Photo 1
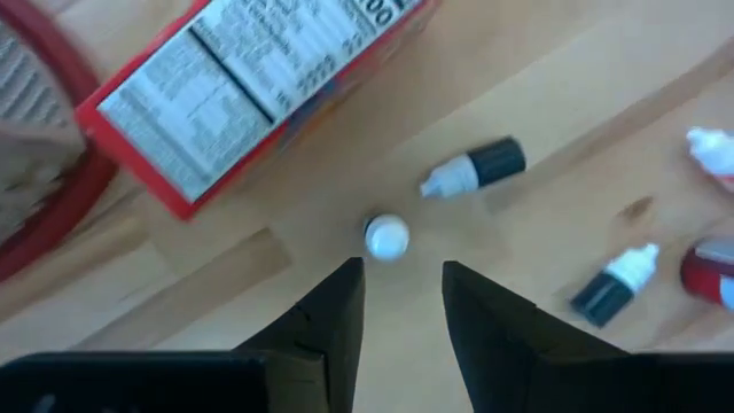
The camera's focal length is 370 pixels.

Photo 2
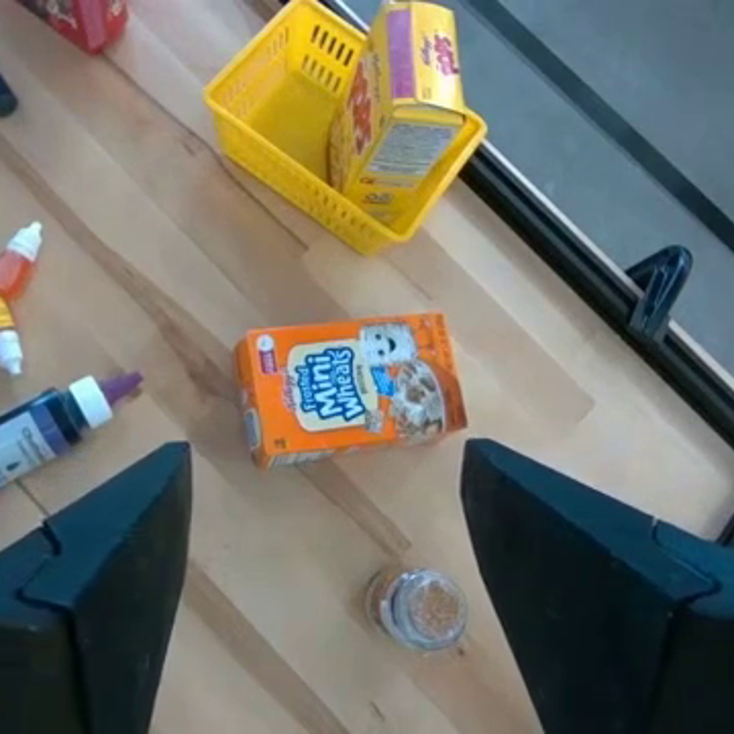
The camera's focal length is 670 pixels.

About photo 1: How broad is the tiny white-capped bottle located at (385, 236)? 0.8 inches
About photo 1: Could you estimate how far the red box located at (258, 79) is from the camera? 4.0 inches
